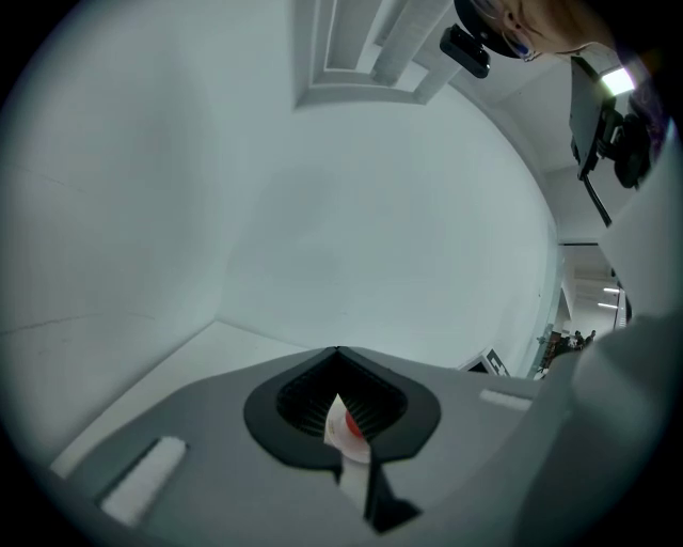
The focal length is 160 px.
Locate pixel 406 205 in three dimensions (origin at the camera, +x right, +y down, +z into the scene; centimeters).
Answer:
(23.8, -24.6, 55.2)

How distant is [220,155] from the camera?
253mm

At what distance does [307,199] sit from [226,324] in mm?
485

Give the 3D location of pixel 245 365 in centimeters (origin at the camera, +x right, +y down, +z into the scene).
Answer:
(-22.9, 22.5, 31.9)

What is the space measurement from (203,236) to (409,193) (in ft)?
2.181

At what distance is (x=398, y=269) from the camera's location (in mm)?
560

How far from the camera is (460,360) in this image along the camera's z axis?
2.193 feet

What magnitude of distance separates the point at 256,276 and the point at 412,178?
0.667m

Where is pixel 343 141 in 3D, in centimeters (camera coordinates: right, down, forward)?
(0.4, -47.5, 49.4)

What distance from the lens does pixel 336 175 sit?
499 mm

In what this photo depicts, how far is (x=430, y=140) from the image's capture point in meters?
0.563

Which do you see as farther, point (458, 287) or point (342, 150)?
point (458, 287)

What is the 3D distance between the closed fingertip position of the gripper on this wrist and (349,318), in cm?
44.0

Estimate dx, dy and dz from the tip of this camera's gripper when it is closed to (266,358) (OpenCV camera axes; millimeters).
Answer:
(-209, 178, 266)

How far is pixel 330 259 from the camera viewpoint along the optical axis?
1.679 feet

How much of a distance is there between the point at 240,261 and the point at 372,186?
1.670 ft

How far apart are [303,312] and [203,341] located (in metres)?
0.302

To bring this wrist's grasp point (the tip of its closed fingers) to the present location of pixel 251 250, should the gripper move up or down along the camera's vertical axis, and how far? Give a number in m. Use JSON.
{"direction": "up", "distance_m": 0.120}

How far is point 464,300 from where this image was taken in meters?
0.638

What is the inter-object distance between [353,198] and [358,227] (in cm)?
10.1

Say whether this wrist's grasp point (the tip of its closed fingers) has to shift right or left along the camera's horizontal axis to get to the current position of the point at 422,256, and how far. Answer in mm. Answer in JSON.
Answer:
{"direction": "right", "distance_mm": 298}

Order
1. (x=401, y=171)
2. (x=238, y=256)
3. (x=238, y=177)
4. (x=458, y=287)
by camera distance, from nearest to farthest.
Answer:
1. (x=238, y=177)
2. (x=238, y=256)
3. (x=401, y=171)
4. (x=458, y=287)

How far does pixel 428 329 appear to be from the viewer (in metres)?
0.606

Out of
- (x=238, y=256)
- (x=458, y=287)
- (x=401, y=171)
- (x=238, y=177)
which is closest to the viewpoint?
(x=238, y=177)

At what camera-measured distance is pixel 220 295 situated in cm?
44.6

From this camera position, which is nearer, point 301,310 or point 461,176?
point 301,310

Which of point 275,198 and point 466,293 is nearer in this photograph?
point 275,198
